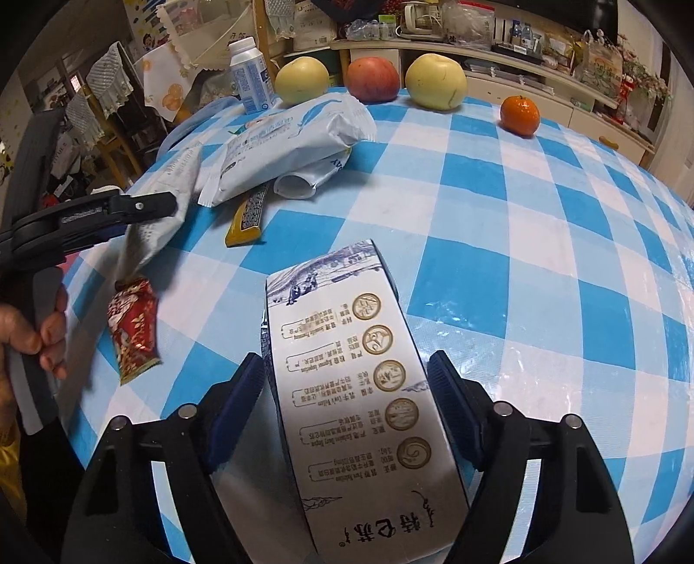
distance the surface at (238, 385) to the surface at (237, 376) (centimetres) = 0.6
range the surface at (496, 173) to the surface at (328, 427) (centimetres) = 23.0
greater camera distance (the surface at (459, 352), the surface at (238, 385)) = surface at (459, 352)
